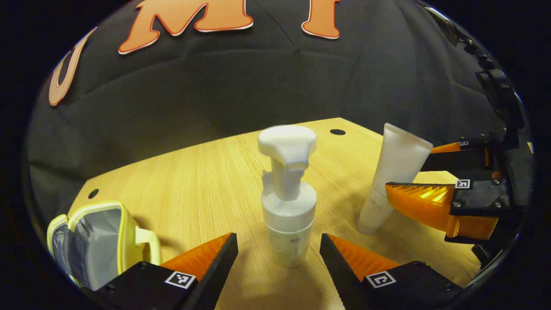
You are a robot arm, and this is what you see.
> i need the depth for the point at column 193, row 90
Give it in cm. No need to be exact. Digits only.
40
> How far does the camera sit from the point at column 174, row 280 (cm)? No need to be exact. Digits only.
6
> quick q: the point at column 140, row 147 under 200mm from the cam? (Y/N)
N
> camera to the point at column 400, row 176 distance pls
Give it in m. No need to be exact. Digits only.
0.15
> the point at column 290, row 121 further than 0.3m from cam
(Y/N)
Y
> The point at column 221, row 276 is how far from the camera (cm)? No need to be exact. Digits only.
9
